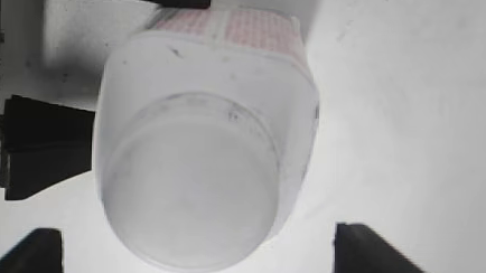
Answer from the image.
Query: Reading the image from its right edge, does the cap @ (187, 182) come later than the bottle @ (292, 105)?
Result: yes
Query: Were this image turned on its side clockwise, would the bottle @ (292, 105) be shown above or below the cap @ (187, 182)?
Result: below
